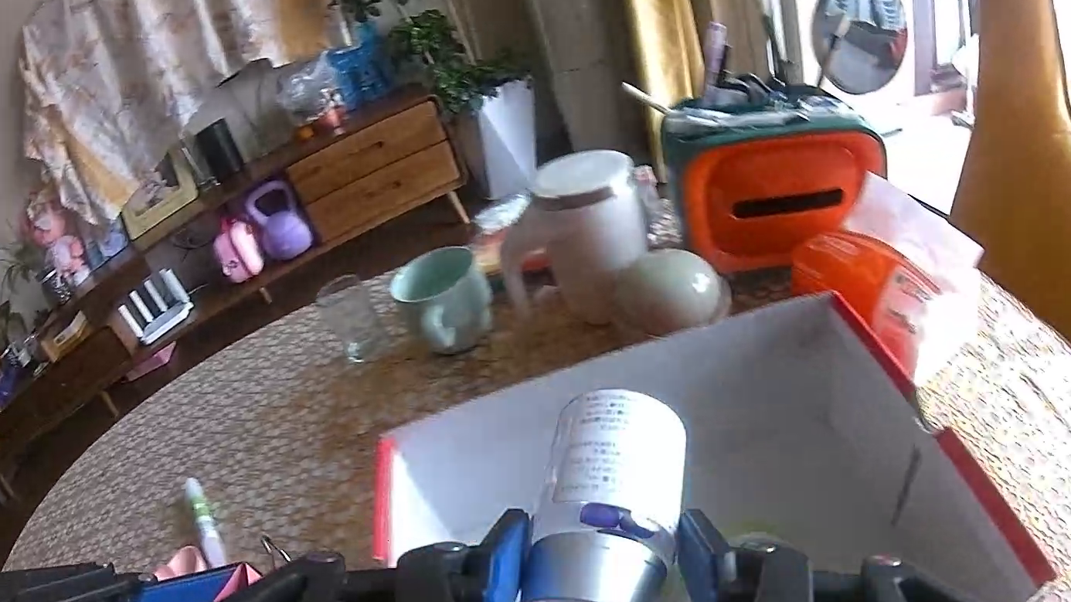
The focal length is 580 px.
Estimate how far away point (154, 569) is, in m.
0.408
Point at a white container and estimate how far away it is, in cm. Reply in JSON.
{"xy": [599, 562], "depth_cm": 11.5}
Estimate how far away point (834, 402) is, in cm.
35.4
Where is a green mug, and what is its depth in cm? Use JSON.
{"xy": [444, 297], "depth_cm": 47.2}
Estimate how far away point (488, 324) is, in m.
0.528
